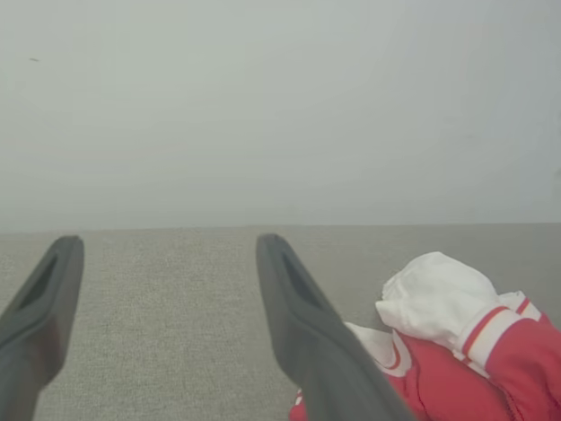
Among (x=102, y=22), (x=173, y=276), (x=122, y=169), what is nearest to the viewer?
(x=173, y=276)

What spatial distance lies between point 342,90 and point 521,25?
277mm

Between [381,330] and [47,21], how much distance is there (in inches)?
19.47

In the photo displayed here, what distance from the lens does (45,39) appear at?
0.49 meters

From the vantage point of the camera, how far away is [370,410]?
67mm

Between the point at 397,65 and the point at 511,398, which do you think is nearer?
the point at 511,398

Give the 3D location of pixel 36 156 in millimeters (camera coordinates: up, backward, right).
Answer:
(74, -539, -326)

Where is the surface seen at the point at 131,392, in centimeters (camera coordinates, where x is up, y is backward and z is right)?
(-11.5, -26.1, -9.3)

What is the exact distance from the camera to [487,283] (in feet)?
1.08

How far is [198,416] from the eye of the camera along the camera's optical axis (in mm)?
256

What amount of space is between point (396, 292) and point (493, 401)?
101 millimetres

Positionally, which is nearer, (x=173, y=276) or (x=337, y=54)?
(x=173, y=276)

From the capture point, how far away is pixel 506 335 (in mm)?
252

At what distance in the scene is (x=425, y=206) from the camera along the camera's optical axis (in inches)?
30.77

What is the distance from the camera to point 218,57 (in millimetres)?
571

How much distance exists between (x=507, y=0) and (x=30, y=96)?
66.4 cm

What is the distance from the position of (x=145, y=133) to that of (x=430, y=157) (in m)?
0.44

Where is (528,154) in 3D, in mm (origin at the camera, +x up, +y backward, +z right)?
(90, -804, 394)

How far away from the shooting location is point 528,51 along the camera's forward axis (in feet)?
2.37

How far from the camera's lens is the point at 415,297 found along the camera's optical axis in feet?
1.00

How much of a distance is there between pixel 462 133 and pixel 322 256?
15.81 inches

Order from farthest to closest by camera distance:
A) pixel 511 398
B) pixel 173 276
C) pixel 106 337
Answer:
1. pixel 173 276
2. pixel 106 337
3. pixel 511 398
